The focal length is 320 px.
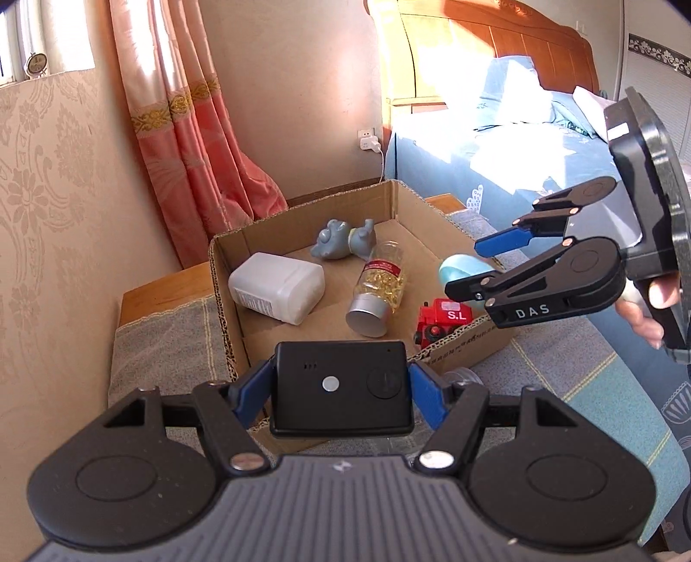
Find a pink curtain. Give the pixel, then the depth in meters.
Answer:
(190, 130), 0.648 meters

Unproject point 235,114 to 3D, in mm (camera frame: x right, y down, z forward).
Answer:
(-427, -710, 1117)

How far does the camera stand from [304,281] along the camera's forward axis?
1.015 feet

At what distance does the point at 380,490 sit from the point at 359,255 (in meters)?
0.329

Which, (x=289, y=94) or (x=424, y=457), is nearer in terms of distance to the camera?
(x=424, y=457)

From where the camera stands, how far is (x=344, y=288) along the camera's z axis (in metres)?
0.357

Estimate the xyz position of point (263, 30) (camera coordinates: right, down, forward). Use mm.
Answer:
(-302, -1015, 925)

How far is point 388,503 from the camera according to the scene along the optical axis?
0.158ft

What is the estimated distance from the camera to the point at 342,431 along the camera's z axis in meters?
0.129

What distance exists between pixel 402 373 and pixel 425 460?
0.084 meters

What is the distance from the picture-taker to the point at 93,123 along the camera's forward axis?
1.278 feet

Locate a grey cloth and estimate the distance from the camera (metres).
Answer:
(169, 346), 0.326 metres

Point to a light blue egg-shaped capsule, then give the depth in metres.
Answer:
(458, 268), 0.237 metres

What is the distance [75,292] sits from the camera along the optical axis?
0.958 ft

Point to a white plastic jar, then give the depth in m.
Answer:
(277, 288), 0.298 m

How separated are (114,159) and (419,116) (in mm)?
1133

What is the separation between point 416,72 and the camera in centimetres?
108.4

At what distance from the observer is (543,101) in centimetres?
114.2

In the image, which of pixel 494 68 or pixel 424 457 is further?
pixel 494 68

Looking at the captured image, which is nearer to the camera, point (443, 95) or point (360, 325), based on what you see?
point (360, 325)

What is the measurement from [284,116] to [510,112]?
3.254 feet

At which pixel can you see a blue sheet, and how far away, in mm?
(497, 164), 830 mm

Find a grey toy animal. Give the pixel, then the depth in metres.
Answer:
[346, 240], 0.369 metres
